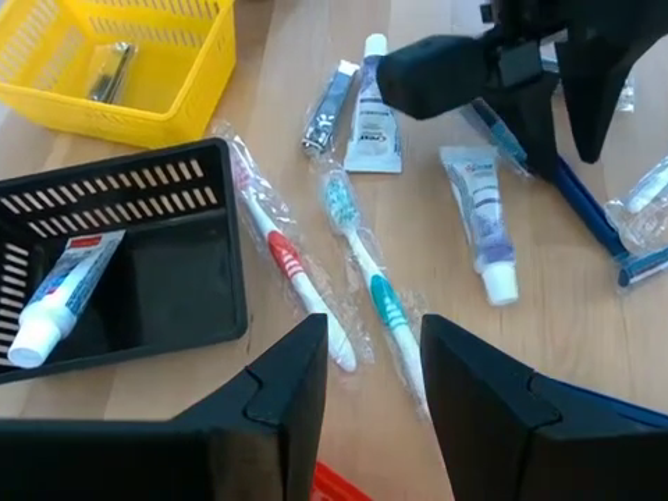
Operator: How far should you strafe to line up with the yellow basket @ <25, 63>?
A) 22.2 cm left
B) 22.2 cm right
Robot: A
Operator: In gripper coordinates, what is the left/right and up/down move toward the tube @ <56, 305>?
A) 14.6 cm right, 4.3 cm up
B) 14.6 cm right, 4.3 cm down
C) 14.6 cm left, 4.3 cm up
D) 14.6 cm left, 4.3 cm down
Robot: D
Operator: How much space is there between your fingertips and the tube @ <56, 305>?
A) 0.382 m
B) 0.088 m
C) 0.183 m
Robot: C
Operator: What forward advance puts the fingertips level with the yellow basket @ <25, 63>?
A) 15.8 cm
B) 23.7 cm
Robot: B
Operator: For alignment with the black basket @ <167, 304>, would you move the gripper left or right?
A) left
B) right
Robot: A
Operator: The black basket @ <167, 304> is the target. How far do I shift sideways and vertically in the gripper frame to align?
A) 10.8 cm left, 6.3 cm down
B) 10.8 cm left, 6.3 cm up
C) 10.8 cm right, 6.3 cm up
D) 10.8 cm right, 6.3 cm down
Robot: A
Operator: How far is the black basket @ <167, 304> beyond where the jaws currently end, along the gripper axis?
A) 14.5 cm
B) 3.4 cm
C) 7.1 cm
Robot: A
